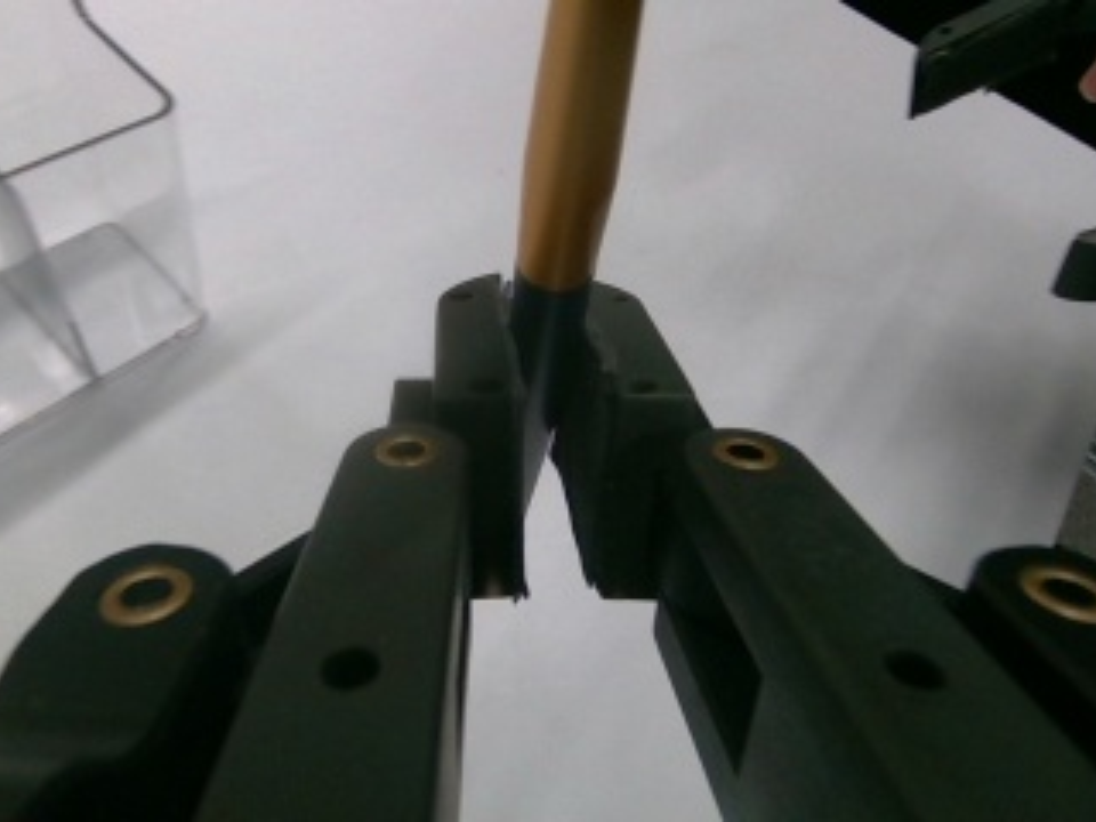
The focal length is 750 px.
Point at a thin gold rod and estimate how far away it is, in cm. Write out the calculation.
Position in the image: (587, 53)
Edges: (528, 135), (616, 149)
Apparent span = √((616 - 528)² + (149 - 135)²) = 89 px
Actual span ≈ 1.0 cm
Depth = focal length · actual span / apparent span = 750 · 1.0 / 89 = 8.4 cm
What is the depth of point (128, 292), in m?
0.214
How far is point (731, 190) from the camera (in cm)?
34.5
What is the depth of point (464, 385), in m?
0.090
